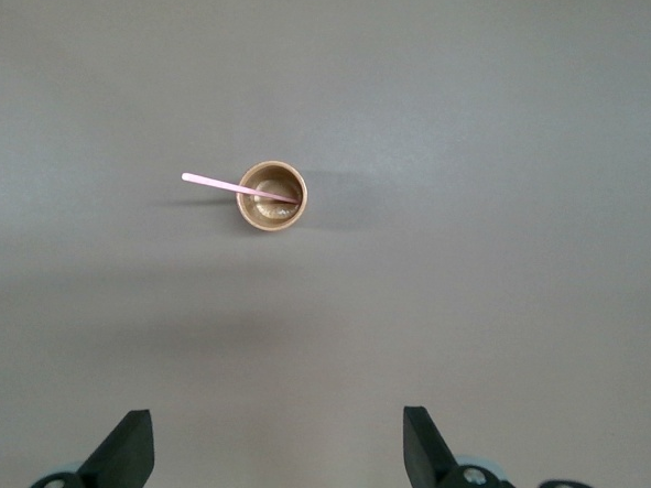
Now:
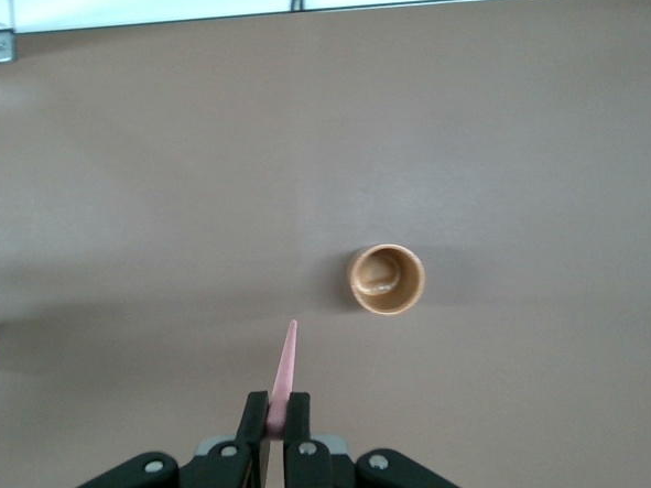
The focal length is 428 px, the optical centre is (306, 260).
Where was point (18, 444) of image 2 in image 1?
out of view
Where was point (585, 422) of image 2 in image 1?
[501, 338]
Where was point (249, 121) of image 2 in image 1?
[181, 36]
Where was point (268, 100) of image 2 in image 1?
[200, 14]
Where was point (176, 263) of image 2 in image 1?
[110, 183]
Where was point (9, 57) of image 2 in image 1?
out of view
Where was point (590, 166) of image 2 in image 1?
[518, 92]
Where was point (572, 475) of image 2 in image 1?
[486, 386]
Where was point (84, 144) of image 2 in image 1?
[8, 55]
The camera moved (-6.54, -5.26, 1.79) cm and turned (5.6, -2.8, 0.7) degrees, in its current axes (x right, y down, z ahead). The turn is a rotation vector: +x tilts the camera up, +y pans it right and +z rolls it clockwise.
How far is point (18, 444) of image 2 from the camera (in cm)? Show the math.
Same point in image 1: out of view, so can't triangulate
Depth ≈ 64.6 cm
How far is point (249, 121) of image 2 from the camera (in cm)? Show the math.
Same point in image 1: (181, 36)
Lens distortion: small
Corrected for the turn = (181, 36) rotated by (-5.6, 2.8, -0.7) degrees = (206, 91)
Parallax in x = 206 - 249 = -43 px
Pixels from centre = 206 - 306 = -100 px
Depth = (focal length × move right - pixels from centre × move ahead) / parallax = (428 × (-6.54) - (-100) × 1.79) / (-43) = (-2799.12 - (-179)) / (-43) = -2620.12 / (-43) = 60.9 cm
